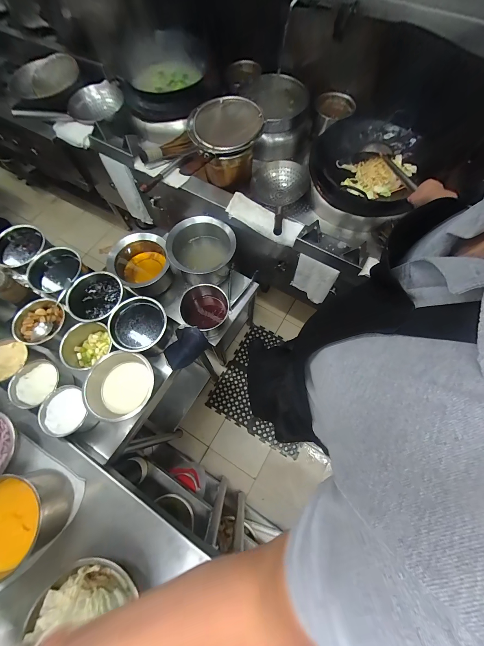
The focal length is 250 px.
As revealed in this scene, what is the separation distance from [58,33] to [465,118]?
5.066 ft

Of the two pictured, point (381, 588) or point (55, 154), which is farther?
point (55, 154)

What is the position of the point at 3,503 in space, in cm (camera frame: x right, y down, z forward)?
(-47.2, 35.5, 48.6)

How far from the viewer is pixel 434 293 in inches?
7.57

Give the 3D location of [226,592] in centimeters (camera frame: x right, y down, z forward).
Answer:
(-1.8, 31.1, 28.5)

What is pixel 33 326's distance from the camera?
2.257ft

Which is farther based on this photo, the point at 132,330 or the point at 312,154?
the point at 312,154

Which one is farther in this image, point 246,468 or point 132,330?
point 246,468

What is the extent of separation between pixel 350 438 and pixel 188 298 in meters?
0.926

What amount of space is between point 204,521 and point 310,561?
2.813 feet

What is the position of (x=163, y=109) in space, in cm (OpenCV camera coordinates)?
(-32.7, -89.0, 102.9)

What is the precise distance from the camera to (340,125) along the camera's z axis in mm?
964

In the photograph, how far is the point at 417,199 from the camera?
0.675 metres

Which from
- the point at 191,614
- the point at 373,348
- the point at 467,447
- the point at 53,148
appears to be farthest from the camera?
the point at 53,148

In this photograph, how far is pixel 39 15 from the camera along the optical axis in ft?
3.049

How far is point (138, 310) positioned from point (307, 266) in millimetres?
623

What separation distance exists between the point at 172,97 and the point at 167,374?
1.106 meters

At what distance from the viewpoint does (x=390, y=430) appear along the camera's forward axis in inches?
6.10

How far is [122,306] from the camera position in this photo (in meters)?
0.679

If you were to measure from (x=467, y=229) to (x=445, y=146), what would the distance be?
101.6 cm

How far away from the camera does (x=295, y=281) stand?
1.095m

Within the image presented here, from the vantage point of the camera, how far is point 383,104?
90.1 cm

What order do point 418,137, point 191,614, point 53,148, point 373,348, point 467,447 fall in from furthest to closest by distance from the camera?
point 53,148 > point 418,137 > point 191,614 > point 373,348 > point 467,447
